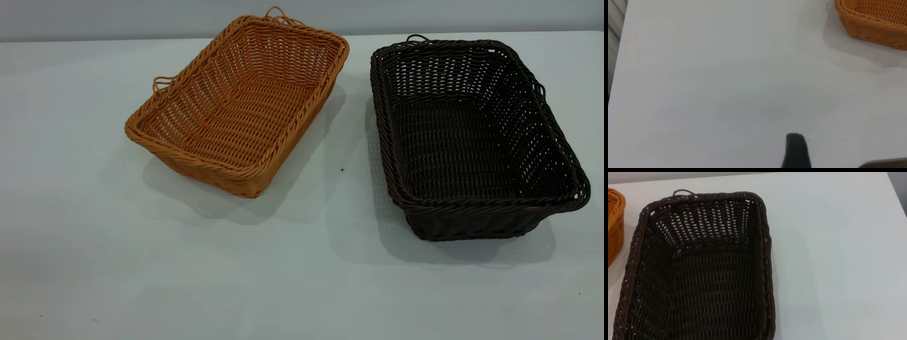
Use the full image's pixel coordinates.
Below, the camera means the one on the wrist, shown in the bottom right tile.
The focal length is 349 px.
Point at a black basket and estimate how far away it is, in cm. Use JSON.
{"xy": [695, 284], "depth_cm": 59.3}
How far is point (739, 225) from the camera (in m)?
0.635
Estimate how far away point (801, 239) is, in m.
0.656
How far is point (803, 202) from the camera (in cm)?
71.7
